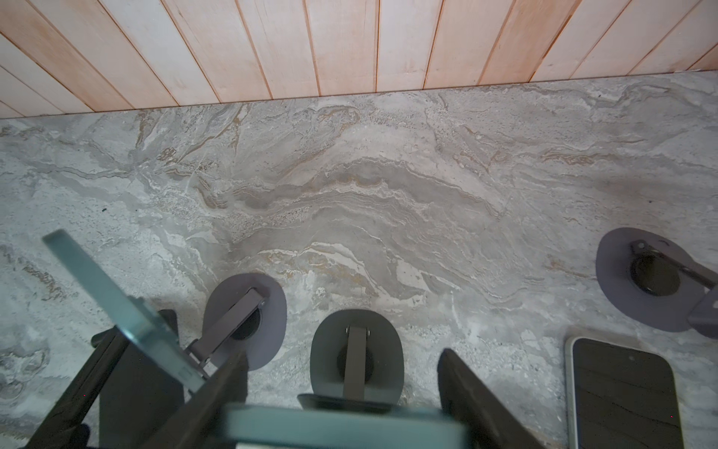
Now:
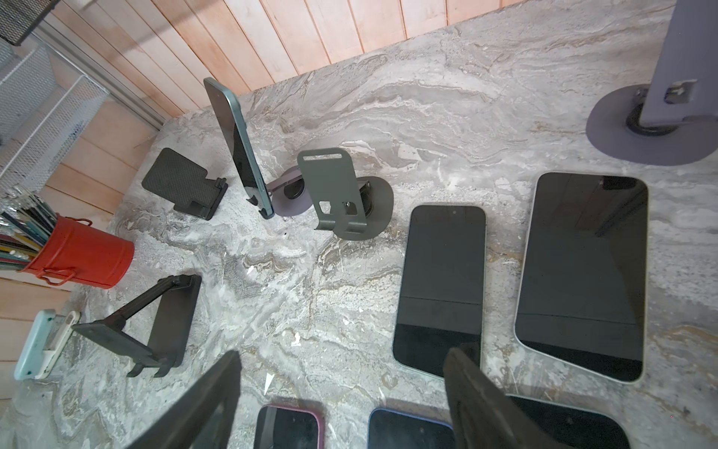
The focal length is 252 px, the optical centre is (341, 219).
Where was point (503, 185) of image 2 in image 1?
[531, 341]
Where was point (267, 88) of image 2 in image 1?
[165, 112]
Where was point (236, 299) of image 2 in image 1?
out of view
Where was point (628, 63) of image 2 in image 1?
[617, 199]
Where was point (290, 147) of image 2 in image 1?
[224, 236]
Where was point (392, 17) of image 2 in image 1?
[365, 60]
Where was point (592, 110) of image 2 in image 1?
[597, 250]
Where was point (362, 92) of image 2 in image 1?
[331, 161]
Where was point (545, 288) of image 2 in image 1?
out of view
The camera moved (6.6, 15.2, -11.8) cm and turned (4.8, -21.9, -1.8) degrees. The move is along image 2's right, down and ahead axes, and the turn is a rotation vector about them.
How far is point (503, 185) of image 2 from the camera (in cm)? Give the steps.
In image 1: (531, 341)
Lens distortion: small, but non-square pixels can throw off triangulation
Estimated depth ≈ 25.0 cm
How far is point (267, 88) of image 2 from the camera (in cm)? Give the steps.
In image 1: (165, 112)
Lens distortion: small, but non-square pixels can throw off triangulation
Estimated depth ≈ 53.1 cm
